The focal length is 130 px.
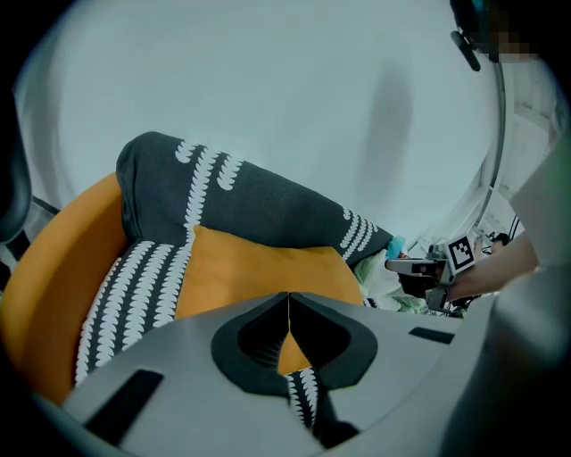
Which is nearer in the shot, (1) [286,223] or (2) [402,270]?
(2) [402,270]

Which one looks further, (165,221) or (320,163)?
(320,163)

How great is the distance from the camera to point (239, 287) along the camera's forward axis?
24.0 centimetres

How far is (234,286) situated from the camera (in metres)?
0.238

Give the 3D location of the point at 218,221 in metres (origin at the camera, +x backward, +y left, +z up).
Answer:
(-0.365, 0.200, 0.018)

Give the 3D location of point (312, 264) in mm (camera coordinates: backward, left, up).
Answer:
(-366, -72, -103)

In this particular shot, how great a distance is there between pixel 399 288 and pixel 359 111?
796 mm

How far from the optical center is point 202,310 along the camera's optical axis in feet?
0.642

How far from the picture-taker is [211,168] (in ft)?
1.009

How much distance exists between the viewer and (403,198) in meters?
0.607

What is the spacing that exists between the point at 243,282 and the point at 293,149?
1.251 ft

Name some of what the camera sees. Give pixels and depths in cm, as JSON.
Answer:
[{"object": "pillow", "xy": [260, 269], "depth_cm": 28.6}]

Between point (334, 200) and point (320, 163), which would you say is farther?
point (334, 200)

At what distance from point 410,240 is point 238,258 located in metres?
1.406

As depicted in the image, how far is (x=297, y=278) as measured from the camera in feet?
1.001

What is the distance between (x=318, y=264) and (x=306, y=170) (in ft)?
0.984

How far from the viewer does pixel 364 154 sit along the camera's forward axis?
417 mm

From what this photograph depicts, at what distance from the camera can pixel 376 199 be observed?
566 millimetres
